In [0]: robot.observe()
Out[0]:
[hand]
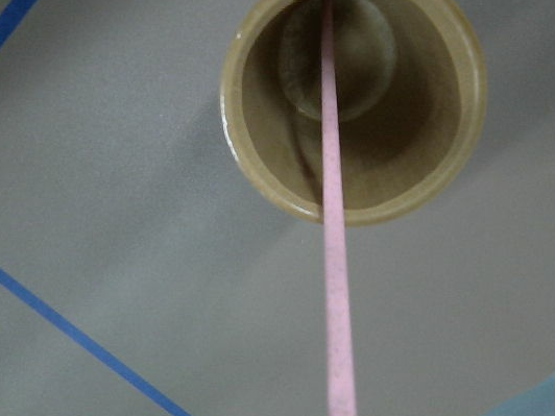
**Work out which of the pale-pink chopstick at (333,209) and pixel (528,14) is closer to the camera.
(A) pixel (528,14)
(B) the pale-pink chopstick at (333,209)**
B

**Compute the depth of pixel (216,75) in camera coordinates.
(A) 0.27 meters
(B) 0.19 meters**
A

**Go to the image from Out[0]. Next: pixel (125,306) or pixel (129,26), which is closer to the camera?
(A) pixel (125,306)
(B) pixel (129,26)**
B

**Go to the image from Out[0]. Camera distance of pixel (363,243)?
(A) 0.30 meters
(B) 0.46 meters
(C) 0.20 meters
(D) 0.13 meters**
A

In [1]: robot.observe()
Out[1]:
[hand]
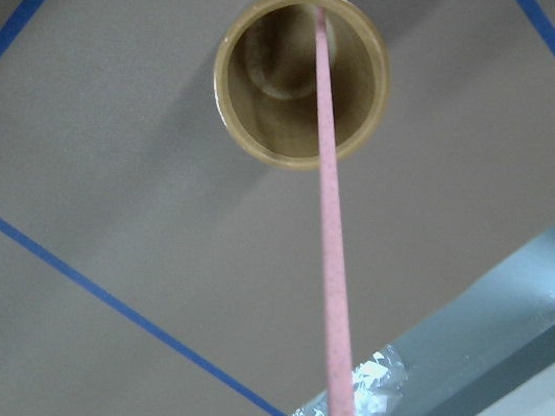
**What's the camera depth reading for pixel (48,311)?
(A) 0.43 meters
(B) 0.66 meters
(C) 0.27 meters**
A

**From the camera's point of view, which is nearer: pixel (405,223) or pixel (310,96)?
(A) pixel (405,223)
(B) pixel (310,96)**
B

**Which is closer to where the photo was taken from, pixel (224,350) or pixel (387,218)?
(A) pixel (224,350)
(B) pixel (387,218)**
B

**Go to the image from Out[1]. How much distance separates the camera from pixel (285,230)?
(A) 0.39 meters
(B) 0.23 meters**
A

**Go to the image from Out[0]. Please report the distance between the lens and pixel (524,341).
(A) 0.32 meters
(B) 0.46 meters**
A

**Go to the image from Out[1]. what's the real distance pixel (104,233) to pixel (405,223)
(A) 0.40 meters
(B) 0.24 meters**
B

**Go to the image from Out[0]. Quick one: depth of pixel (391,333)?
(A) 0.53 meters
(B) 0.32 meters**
B

